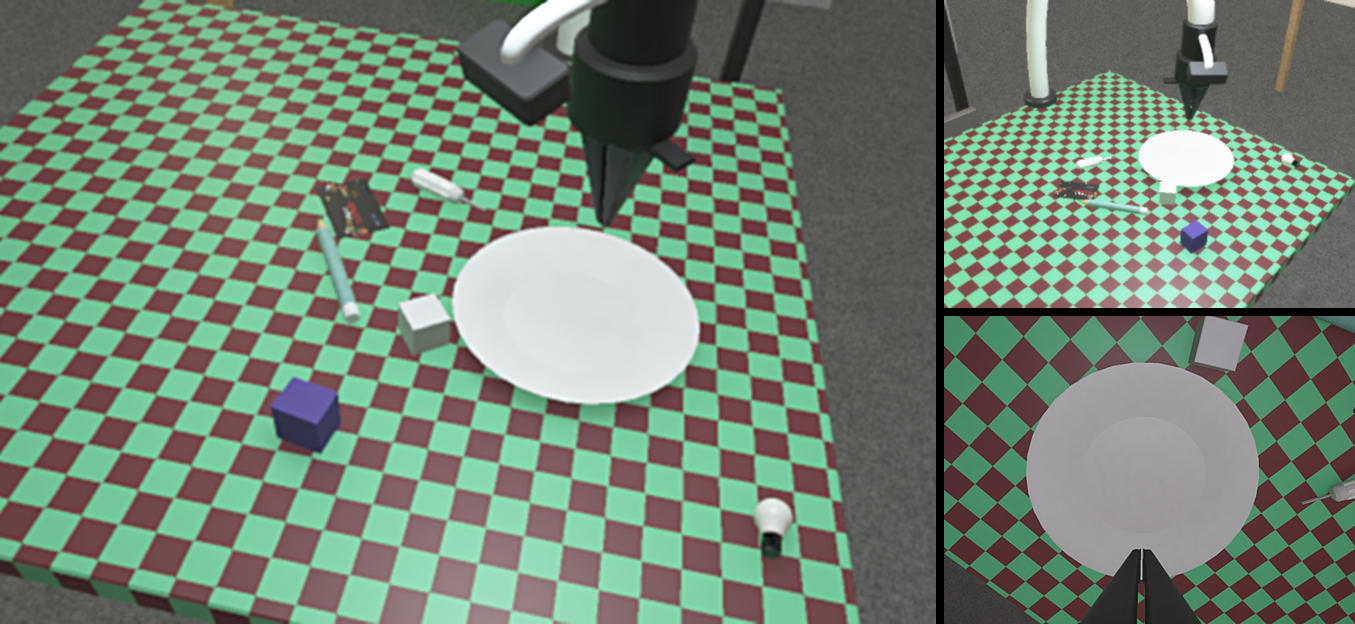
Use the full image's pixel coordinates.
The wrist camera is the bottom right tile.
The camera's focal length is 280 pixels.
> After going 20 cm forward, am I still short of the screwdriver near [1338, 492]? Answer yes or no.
No.
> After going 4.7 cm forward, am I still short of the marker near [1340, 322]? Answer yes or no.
Yes.
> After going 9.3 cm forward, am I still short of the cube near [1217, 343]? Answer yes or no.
No.
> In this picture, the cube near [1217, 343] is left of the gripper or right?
Right.
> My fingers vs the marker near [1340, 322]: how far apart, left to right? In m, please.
0.162 m right.
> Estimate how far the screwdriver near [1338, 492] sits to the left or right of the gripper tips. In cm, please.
19.2 cm right.
